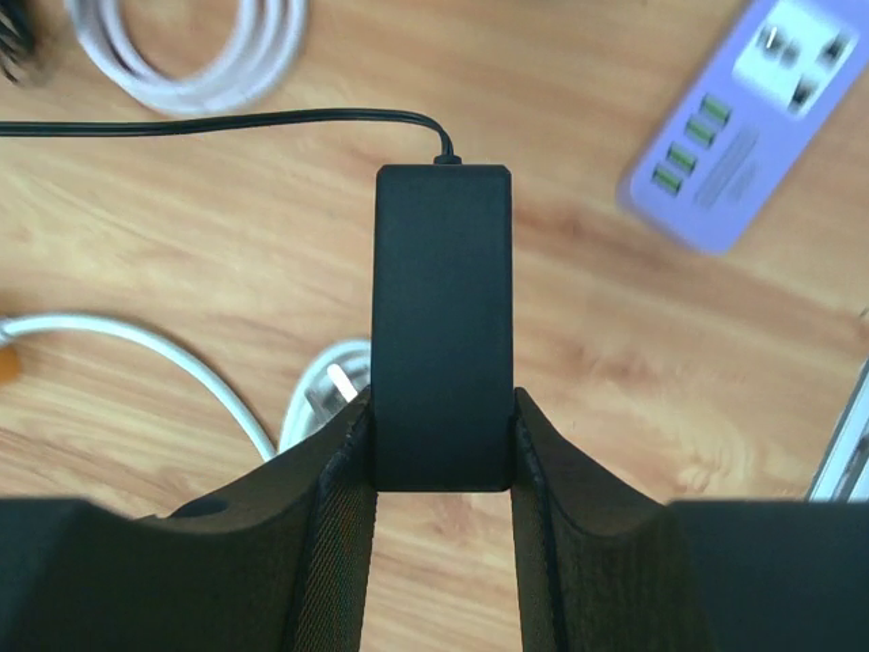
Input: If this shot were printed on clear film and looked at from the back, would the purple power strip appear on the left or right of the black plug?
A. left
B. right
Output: A.
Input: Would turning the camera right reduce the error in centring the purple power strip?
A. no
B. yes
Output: B.
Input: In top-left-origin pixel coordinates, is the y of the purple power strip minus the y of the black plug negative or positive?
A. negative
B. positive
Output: A.
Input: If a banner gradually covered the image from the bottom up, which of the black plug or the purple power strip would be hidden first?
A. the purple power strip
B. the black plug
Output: B.
